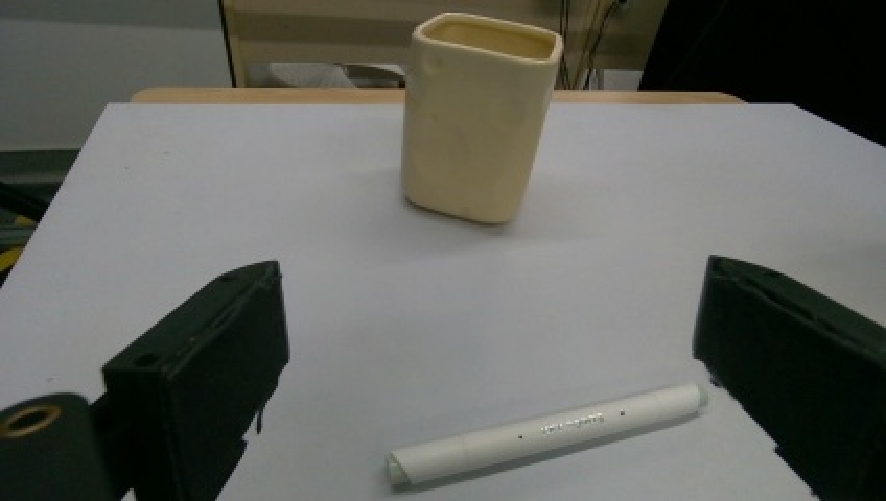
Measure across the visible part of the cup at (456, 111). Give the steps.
Actual span ~ 7.9 cm
Opposite edges: (407, 99), (540, 133)
Span in the image = sqrt((540 - 407)**2 + (133 - 99)**2) = 137 px
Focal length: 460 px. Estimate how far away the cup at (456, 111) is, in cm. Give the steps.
Distance = focal length * actual span / span in the image = 460 * 7.9 / 137 = 26.5 cm
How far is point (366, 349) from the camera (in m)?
0.217
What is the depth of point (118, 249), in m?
0.248
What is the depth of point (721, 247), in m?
0.326
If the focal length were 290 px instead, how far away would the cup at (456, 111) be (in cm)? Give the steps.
Distance = focal length * actual span / span in the image = 290 * 7.9 / 137 = 16.7 cm
